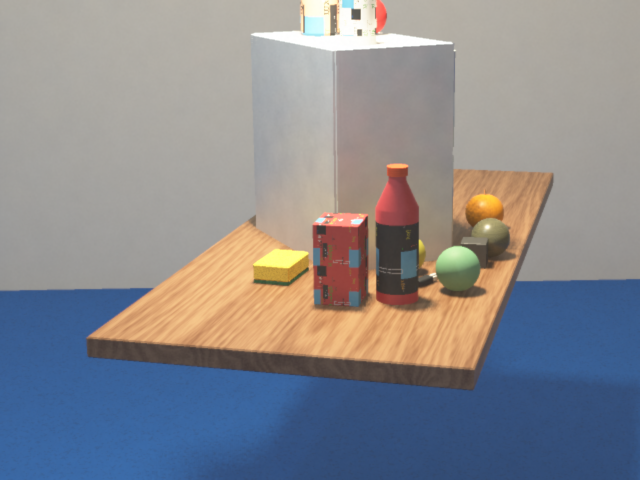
**Question:** For this image, determine the depth of the ball seen at (493, 235).
[a] 3.0 feet [b] 6.2 feet
**Answer:** b

**Question:** Would you say the bottle seen at (397, 240) lies more than 3 feet from where the camera is?
[a] Yes [b] No
**Answer:** a

**Question:** Let me check the distance from the bottle seen at (397, 240) to the point at (350, 188).
[a] 0.4 feet [b] 0.6 feet
**Answer:** b

**Question:** Please tell me the depth of the sponge seen at (281, 267) as seen from the camera.
[a] 2.3 feet [b] 3.7 feet [c] 5.9 feet
**Answer:** c

**Question:** Estimate how far the box seen at (340, 259) lies from the ball seen at (493, 235) in the physical scene.
[a] 1.1 feet [b] 4.2 feet [c] 8.1 feet [d] 2.1 feet
**Answer:** a

**Question:** Does the point at (272, 387) appear closer to the camera than the box seen at (340, 259) in this picture?
[a] No [b] Yes
**Answer:** a

